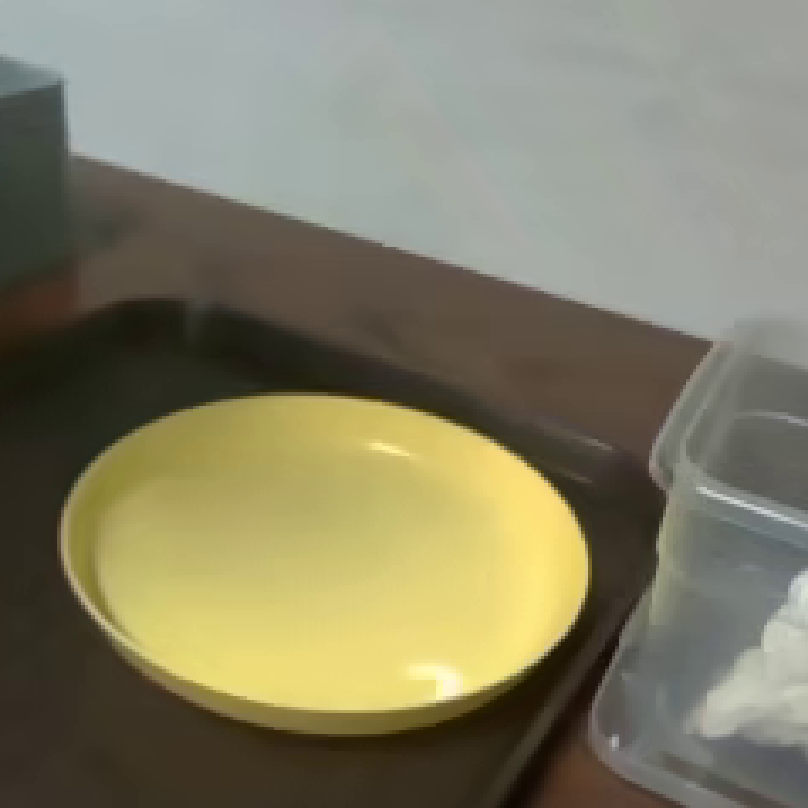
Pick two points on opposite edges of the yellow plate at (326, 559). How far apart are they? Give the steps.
Real size ≈ 18.1 cm
Edges: (65, 564), (586, 564)
Apparent size = 586 - 65 = 521 px
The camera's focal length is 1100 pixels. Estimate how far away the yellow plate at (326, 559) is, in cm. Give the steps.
Distance = focal length * real size / apparent size = 1100 * 18.1 / 521 = 38.2 cm
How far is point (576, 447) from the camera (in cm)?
46.9
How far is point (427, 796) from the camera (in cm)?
31.3
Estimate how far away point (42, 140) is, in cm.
59.5
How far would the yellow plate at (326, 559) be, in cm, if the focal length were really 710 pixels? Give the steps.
Distance = focal length * real size / apparent size = 710 * 18.1 / 521 = 24.7 cm
